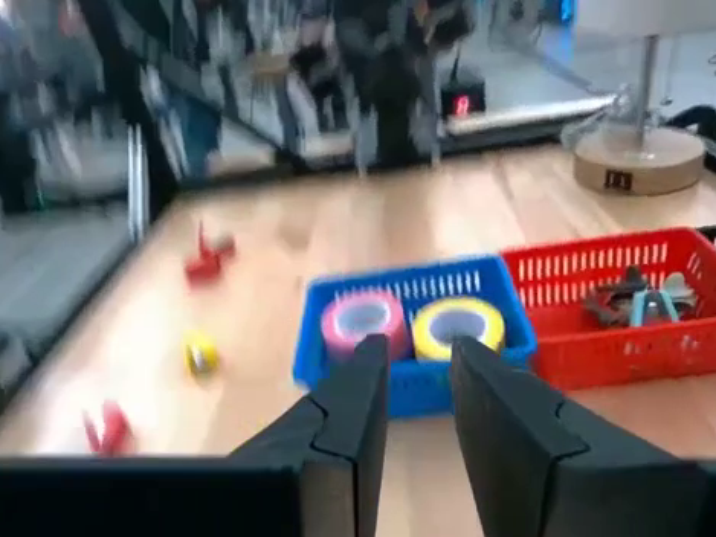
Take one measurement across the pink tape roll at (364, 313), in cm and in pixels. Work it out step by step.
Real size ≈ 6.1 cm
Edges: (321, 325), (405, 325)
Size in pixels = 405 - 321 = 84 px
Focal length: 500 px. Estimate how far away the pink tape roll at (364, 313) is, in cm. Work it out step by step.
Depth = focal length × real size / size in pixels = 500 × 6.1 / 84 = 36.3 cm
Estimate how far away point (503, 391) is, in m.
0.078
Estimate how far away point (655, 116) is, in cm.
63.9
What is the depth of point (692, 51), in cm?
441.6
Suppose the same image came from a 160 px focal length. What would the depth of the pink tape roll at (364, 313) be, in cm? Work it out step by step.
Depth = focal length × real size / size in pixels = 160 × 6.1 / 84 = 11.6 cm
